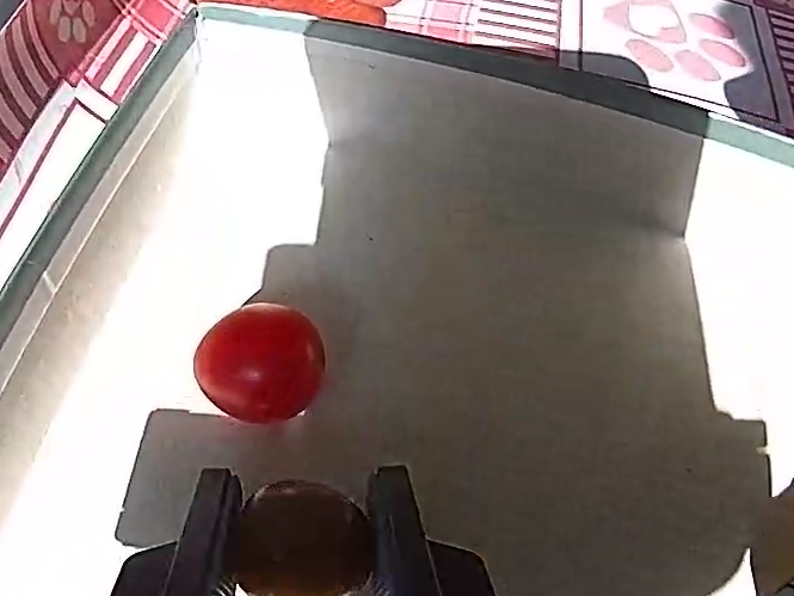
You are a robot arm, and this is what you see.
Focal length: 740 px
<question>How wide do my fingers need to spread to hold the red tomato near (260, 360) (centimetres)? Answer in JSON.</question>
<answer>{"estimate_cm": 2.2}</answer>
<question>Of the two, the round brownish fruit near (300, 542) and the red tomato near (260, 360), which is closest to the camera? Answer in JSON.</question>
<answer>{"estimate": "round brownish fruit"}</answer>
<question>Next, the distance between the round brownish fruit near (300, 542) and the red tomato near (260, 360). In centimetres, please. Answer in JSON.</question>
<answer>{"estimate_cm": 3.4}</answer>
